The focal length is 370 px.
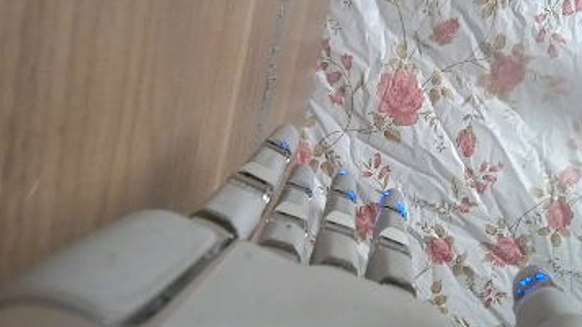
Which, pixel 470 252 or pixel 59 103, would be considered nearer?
pixel 59 103

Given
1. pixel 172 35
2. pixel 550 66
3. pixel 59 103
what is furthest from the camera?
pixel 550 66

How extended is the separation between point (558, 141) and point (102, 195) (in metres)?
0.630

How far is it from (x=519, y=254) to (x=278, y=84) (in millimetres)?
484

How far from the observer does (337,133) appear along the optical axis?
592 mm

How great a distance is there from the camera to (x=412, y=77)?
0.564 metres

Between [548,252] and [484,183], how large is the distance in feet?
0.528

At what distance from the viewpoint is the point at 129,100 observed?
0.516 feet

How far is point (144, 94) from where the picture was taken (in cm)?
16.6

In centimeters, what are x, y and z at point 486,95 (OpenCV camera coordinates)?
(31.7, -10.3, 54.4)

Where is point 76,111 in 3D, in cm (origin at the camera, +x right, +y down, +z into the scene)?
(-6.4, -1.4, 13.3)

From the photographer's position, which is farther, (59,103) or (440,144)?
(440,144)

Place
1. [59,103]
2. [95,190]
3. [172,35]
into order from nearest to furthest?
[59,103] → [95,190] → [172,35]

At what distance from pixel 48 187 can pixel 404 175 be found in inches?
20.37

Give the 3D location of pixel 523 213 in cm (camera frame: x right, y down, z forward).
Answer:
(38.9, 7.7, 53.9)

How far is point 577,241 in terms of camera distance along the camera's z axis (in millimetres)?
525

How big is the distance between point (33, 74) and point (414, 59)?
0.536 metres

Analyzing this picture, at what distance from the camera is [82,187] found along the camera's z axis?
0.471 feet

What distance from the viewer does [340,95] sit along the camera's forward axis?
0.585 m

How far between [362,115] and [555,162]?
0.331m

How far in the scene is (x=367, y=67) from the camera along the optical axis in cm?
57.3

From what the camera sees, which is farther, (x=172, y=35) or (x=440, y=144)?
(x=440, y=144)

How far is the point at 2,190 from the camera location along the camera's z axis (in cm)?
11.5
